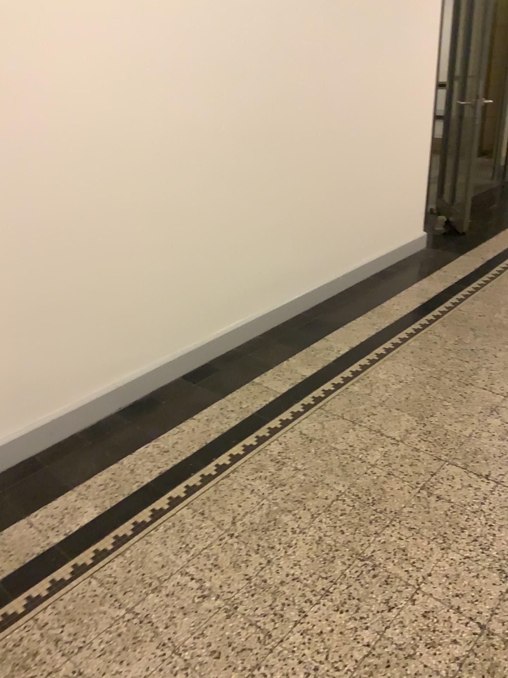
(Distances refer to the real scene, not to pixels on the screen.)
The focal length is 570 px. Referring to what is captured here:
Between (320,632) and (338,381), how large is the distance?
138 centimetres

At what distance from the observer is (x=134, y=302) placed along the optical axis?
261cm

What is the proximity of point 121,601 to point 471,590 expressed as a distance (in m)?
1.03

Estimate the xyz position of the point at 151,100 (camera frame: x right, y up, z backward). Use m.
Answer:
(-0.43, 0.97, -2.37)

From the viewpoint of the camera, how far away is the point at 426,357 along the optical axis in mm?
2971

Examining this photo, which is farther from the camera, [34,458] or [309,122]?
[309,122]

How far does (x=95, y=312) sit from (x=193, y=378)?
2.13 ft

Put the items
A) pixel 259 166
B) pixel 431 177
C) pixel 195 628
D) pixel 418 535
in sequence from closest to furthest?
pixel 195 628 < pixel 418 535 < pixel 259 166 < pixel 431 177

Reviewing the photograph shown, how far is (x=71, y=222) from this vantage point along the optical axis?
226 cm

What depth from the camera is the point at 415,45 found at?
3.74m

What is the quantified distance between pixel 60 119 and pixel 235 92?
3.09 ft

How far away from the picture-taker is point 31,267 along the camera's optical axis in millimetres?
2189

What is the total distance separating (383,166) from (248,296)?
4.80ft

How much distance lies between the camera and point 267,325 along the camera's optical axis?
335 centimetres

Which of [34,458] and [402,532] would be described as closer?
[402,532]

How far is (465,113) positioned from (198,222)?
8.94ft

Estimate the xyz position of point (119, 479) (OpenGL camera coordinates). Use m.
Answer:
(-0.52, -0.57, -2.19)

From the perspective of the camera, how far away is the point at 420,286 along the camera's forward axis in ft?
12.7

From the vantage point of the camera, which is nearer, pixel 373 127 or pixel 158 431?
pixel 158 431

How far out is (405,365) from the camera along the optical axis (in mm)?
2910

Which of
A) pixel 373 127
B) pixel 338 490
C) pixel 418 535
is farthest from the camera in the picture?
pixel 373 127

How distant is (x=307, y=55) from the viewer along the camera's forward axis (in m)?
3.00

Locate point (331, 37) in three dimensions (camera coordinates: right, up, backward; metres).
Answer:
(0.43, 1.61, -3.10)
